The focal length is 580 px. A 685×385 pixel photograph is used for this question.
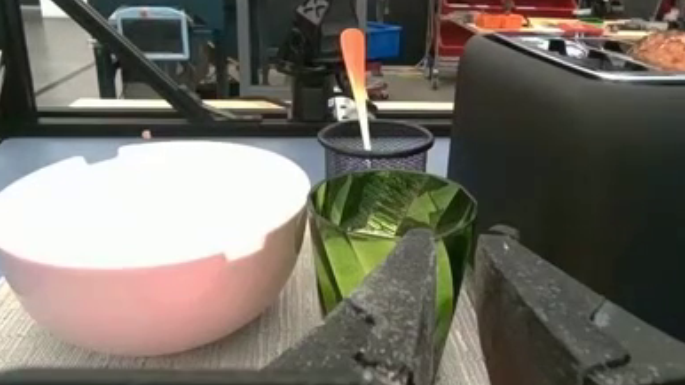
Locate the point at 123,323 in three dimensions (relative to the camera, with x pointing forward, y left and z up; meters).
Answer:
(0.297, 0.107, -0.064)

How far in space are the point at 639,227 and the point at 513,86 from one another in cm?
11.3

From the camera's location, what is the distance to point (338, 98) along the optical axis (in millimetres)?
754

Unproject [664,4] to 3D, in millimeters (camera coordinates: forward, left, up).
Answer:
(3355, -2040, 1187)

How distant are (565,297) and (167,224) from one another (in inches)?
15.05

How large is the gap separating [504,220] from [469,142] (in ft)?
0.271

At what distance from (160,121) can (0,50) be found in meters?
0.190

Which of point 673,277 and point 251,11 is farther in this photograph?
point 251,11

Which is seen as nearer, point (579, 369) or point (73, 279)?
point (579, 369)

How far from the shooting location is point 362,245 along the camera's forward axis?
10.44 inches

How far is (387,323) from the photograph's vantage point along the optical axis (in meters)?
0.068

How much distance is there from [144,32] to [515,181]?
8.341ft

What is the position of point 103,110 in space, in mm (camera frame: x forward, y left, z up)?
(777, 312, 109)

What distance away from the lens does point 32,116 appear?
73.0 cm

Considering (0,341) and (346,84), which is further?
(346,84)

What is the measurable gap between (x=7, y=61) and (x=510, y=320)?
760mm

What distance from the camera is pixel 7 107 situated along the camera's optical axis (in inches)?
27.99

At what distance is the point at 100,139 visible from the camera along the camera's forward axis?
725 millimetres

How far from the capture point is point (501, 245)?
0.311 feet

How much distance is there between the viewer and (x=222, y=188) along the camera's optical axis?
441 mm

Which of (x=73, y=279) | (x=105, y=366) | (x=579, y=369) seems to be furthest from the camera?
(x=105, y=366)

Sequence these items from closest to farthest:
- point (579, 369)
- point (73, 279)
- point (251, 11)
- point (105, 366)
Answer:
point (579, 369), point (73, 279), point (105, 366), point (251, 11)

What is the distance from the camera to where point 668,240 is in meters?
0.275
